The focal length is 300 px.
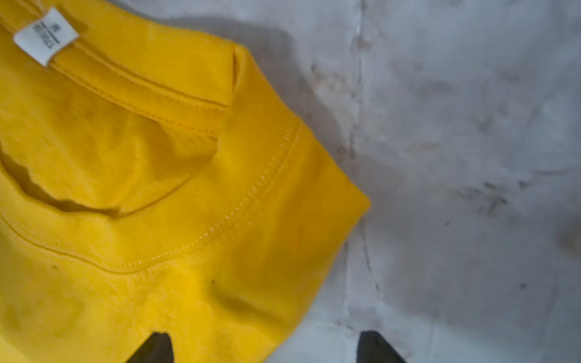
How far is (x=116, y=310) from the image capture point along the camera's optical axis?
0.395ft

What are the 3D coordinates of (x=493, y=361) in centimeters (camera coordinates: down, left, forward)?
(5.9, -7.1, 11.2)

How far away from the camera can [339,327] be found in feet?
0.393

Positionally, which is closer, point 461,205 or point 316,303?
point 461,205

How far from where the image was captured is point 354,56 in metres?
0.088

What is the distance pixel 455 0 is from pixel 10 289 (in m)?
0.205

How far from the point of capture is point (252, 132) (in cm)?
9.2

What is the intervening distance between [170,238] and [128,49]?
62 millimetres

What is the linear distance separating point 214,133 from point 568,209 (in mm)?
107

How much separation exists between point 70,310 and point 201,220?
0.280 feet

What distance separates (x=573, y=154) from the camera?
87 millimetres

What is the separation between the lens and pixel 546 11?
7.7 cm

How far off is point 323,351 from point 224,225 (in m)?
0.069

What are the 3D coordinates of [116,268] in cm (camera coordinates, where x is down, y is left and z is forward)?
(3.2, 7.0, 11.2)

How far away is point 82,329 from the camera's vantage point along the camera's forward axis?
12.9cm

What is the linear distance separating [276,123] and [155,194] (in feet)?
0.165

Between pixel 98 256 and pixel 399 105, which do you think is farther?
pixel 98 256

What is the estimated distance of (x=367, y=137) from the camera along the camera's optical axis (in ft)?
0.310

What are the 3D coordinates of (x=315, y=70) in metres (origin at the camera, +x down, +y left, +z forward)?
(-0.032, -0.007, 0.091)

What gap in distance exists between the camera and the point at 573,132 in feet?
0.279

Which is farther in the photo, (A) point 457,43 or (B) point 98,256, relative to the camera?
(B) point 98,256
